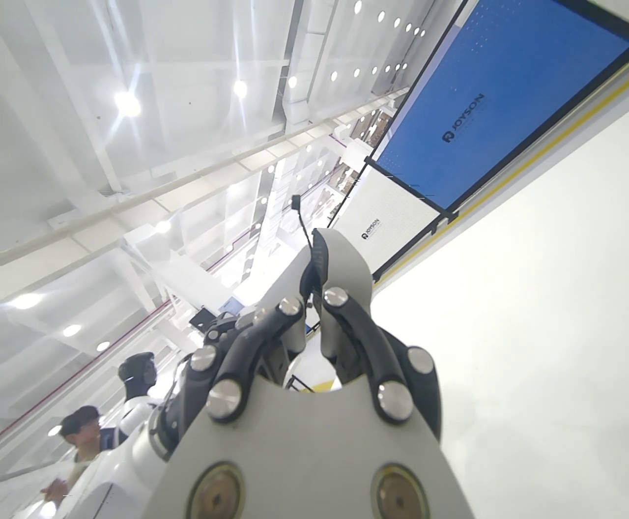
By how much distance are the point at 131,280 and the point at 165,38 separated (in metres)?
7.236

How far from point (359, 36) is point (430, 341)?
13.218m

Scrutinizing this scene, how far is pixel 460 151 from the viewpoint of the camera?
6.808 ft

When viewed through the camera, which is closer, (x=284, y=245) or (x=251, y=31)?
(x=251, y=31)

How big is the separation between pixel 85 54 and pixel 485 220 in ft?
26.635

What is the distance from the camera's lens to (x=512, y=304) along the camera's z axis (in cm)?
24.2

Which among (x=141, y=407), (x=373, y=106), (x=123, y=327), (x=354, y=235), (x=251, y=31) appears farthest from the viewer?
(x=373, y=106)

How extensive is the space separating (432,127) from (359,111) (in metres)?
10.867

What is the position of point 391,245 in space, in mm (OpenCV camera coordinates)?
(961, -33, 2903)

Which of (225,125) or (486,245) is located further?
(225,125)

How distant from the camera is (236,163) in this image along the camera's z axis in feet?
26.983

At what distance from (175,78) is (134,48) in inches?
45.64

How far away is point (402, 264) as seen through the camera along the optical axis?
2.737 meters

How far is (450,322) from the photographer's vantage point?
0.310 m

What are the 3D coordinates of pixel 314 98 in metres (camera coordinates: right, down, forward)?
(-0.173, -6.972, 10.226)

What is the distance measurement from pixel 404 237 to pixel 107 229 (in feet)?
24.298

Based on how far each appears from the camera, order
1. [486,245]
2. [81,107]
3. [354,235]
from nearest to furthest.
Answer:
[486,245] < [354,235] < [81,107]

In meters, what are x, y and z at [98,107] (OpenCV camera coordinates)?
(-5.528, -3.491, 5.406)

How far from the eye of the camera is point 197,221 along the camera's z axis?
8.064m

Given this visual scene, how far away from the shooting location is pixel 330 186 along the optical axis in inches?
427.98

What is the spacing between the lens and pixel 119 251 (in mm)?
6465

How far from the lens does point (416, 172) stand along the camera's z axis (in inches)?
90.85

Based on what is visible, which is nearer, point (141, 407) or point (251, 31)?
point (141, 407)
